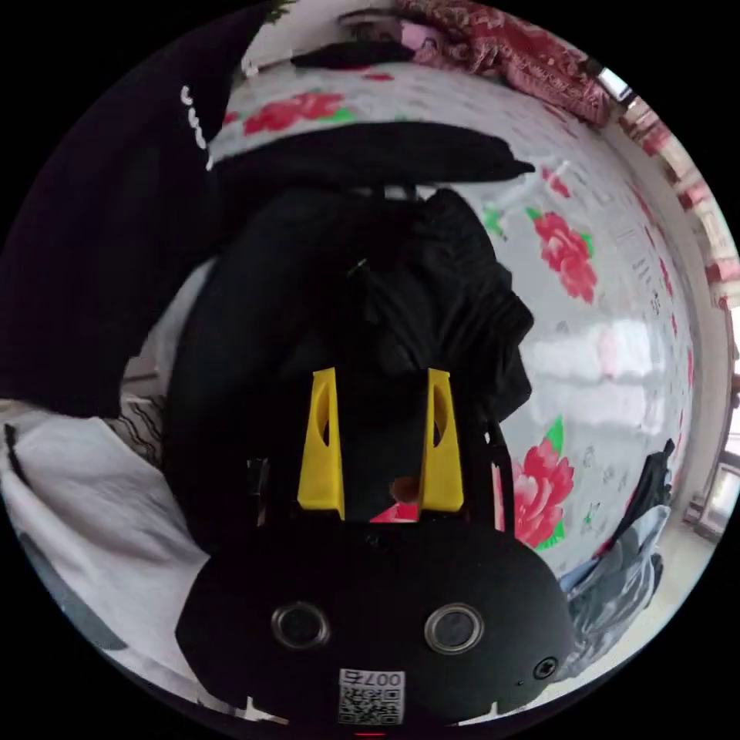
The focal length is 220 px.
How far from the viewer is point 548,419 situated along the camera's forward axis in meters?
0.24

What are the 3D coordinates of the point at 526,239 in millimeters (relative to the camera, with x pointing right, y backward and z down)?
(238, -241, -212)

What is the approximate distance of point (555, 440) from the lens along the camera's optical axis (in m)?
0.24

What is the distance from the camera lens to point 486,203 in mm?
234

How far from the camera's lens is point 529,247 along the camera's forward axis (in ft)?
0.79

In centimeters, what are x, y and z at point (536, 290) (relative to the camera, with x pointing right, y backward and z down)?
(23.8, -24.3, -12.6)

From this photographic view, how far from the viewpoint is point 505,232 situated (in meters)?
0.24

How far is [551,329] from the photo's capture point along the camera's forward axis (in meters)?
0.25

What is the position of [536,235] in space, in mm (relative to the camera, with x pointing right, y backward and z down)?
(266, -242, -229)

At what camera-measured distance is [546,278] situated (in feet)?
0.80

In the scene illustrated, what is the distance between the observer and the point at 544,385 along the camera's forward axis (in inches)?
9.68

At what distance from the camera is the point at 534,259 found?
0.24 metres
